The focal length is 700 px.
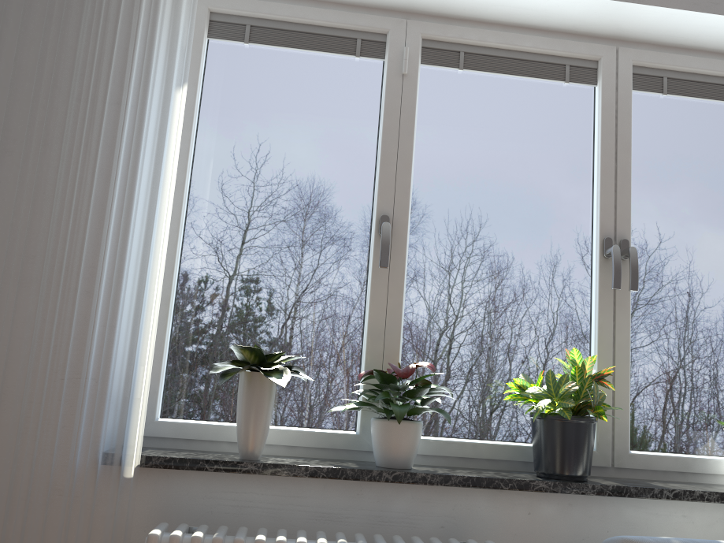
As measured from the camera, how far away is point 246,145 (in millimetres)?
2314

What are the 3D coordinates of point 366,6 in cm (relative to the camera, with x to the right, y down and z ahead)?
(2, -91, 240)

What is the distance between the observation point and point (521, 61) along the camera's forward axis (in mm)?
2441

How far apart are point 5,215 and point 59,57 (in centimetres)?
46

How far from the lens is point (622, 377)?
7.39 ft

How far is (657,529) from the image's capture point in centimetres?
196

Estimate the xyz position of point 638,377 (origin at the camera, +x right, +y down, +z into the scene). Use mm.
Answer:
(918, 353, 2296)

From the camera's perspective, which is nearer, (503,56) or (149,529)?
(149,529)

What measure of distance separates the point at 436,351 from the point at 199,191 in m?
0.92

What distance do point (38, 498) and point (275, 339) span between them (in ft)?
2.56

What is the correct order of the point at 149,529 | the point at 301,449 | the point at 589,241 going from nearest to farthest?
the point at 149,529 → the point at 301,449 → the point at 589,241

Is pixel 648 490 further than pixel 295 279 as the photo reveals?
No

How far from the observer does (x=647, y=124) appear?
8.08ft

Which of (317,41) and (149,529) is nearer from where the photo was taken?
(149,529)

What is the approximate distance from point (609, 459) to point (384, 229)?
1019mm

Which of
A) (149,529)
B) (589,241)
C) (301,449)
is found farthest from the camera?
(589,241)

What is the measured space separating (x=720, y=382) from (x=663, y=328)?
0.26 metres

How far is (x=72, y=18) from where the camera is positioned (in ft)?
6.51

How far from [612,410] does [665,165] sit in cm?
89

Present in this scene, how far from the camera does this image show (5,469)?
5.83 ft

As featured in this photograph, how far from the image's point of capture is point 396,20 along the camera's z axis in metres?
2.40

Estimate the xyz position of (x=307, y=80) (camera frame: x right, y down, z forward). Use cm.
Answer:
(-18, -65, 237)

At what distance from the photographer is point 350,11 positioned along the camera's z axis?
240cm
